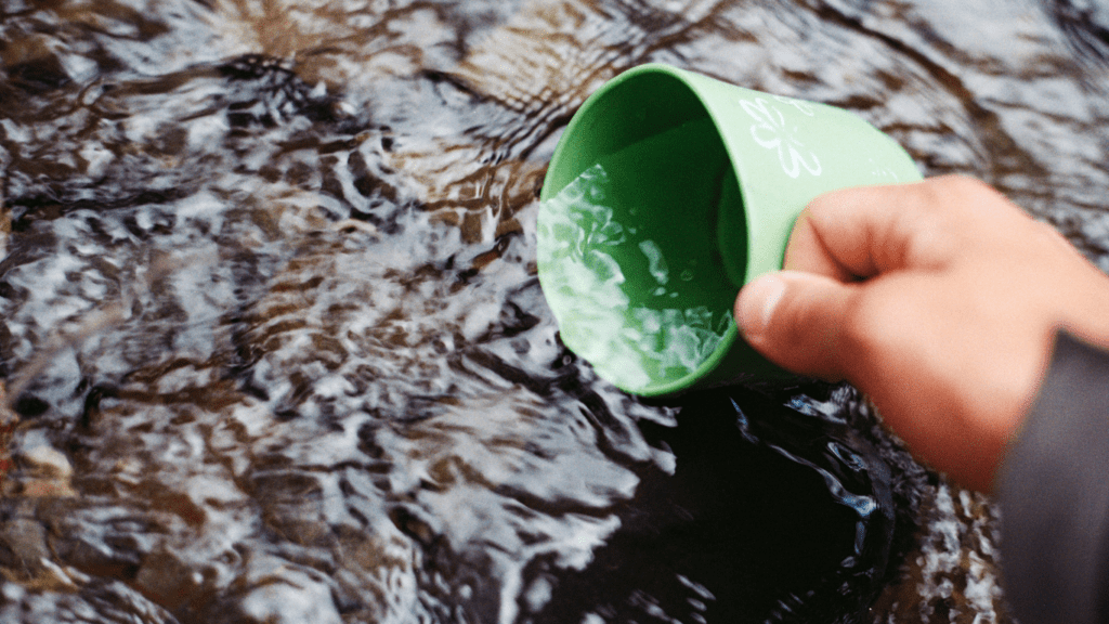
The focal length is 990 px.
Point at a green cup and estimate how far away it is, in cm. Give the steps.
Pixel: (687, 217)
Edge pixels: (563, 340), (799, 100)
Apparent size = √((799 - 563)² + (340 - 100)²) = 337 px
Actual size ≈ 9.8 cm
Distance from the camera = focal length · actual size / apparent size = 990 · 9.8 / 337 = 28.8 cm
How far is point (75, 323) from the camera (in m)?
0.282
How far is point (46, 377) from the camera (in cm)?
27.1
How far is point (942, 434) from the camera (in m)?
0.176
